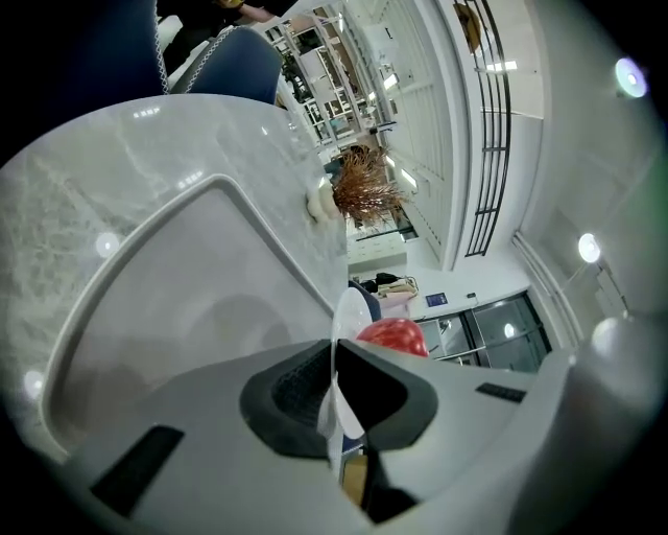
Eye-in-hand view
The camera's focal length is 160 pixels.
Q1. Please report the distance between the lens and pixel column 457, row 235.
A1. 2.655m

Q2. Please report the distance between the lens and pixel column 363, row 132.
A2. 1.662m

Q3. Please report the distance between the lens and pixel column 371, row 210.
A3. 0.390m

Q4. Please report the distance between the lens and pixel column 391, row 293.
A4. 3.104m

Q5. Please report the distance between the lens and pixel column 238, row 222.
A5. 0.170m

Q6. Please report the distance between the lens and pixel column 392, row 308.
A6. 3.264m

